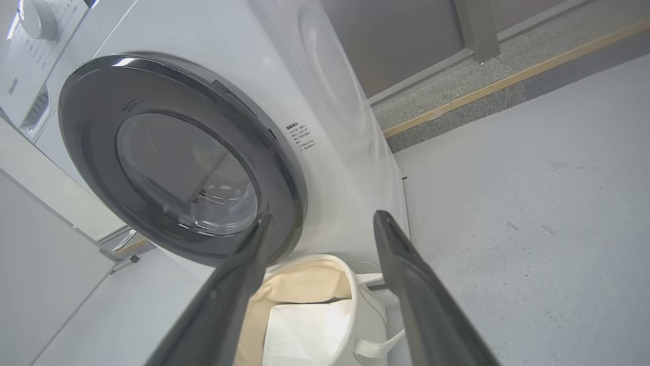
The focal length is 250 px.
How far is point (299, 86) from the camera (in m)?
0.362
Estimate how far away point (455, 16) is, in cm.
101.0
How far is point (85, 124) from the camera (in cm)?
42.6
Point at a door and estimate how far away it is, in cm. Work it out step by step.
Pixel: (91, 142)
Edges: (77, 69), (288, 254)
Apparent span = √((288 - 77)² + (254 - 69)²) = 281 px
True span ≈ 46.7 cm
Distance = focal length · true span / apparent span = 250 · 46.7 / 281 = 41.5 cm
